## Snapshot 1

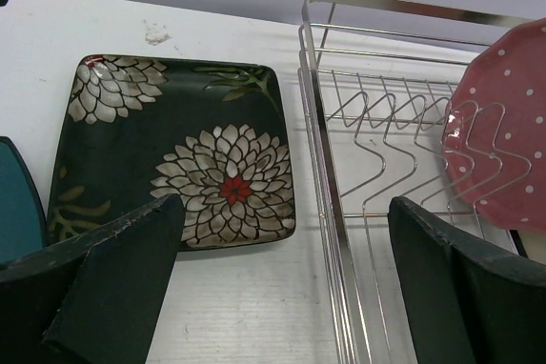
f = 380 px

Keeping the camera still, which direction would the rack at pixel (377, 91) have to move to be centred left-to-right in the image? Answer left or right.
Left.
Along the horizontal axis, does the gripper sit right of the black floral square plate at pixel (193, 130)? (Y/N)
Y.
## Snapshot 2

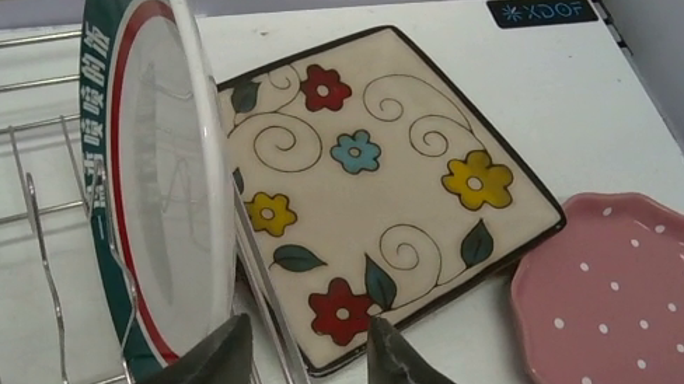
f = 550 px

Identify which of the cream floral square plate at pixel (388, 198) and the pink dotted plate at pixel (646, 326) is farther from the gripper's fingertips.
The pink dotted plate.
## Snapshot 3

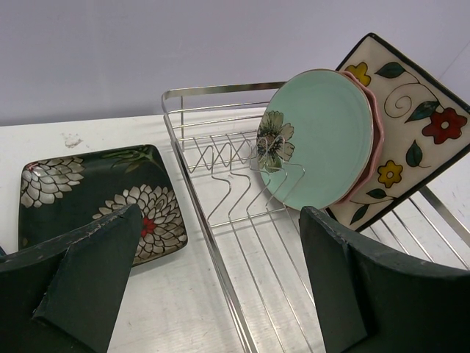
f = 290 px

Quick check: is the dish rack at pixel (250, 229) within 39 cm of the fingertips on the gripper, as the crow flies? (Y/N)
Y.
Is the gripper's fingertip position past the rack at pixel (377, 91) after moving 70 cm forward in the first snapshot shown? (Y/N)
Y.
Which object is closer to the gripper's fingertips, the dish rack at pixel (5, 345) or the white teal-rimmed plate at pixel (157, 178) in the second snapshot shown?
The white teal-rimmed plate.
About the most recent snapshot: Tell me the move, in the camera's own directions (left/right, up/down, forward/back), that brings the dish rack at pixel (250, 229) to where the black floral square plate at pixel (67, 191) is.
Left: 26 cm / up: 6 cm / back: 3 cm.
